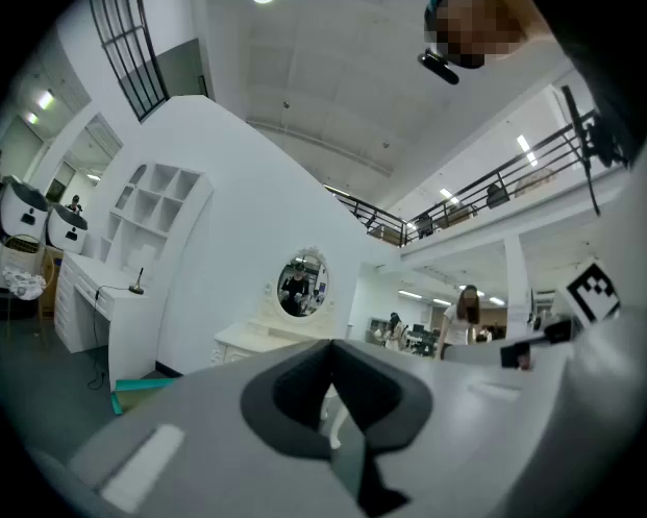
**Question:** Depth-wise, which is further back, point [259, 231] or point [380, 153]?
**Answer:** Point [380, 153] lies farther out.

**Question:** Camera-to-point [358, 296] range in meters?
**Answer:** Somewhere near 4.36 m.

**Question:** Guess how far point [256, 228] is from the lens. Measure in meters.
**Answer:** 1.37 m or so.

